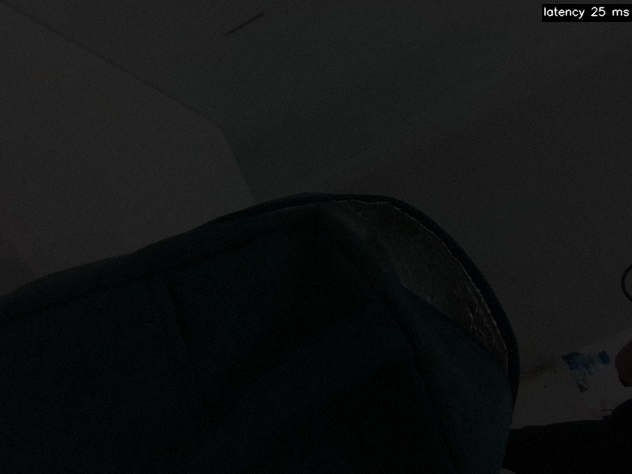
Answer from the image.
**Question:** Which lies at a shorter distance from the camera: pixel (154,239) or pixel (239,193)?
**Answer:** pixel (154,239)

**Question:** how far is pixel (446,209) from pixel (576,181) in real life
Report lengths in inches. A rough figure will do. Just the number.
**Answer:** 12

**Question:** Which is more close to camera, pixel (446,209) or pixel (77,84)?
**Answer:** pixel (77,84)

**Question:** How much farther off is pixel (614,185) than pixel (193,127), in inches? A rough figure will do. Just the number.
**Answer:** 28

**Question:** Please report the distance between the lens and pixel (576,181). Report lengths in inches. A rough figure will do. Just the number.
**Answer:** 57

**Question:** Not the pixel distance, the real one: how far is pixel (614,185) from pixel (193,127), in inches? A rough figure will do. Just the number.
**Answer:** 44

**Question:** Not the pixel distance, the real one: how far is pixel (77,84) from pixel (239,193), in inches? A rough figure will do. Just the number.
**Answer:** 12

